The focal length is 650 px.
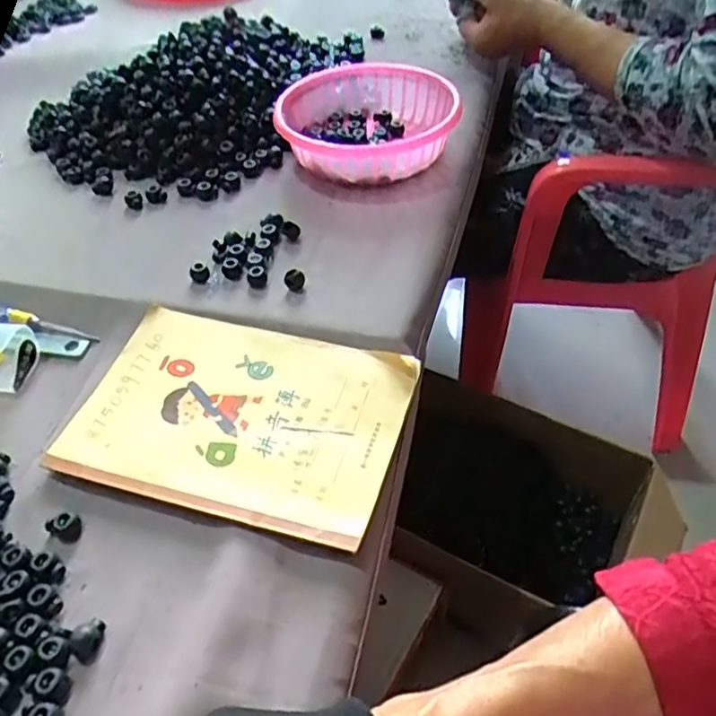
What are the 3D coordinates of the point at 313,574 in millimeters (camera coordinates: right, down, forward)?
(-25, 120, 363)

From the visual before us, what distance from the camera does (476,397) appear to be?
871 mm

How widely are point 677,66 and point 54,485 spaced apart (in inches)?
24.43

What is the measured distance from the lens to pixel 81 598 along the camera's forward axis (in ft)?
1.185

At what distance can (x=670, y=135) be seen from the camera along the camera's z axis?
617 mm

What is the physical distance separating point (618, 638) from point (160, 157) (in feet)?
1.820

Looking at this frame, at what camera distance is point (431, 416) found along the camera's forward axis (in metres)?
0.879

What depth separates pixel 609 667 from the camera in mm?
285

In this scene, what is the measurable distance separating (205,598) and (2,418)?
0.705ft

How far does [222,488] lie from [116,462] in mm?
73

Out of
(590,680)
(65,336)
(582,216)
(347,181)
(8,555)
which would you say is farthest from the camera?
(582,216)

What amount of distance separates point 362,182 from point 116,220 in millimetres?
229

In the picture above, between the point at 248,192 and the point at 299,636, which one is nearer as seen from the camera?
the point at 299,636

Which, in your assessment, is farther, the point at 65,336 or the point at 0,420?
the point at 65,336

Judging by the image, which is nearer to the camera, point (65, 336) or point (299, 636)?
point (299, 636)

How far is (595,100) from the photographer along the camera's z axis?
716 millimetres

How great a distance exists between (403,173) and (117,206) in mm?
265

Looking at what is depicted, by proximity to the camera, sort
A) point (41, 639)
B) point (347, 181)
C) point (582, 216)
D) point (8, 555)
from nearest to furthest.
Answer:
point (41, 639)
point (8, 555)
point (347, 181)
point (582, 216)

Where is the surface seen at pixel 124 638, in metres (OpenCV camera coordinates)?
(-0.123, 0.147, 0.344)

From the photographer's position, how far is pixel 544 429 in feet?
2.815

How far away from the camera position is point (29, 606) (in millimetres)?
350

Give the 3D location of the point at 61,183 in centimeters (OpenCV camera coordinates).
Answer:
(-29.1, -17.1, 64.2)

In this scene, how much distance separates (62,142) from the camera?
26.37 inches
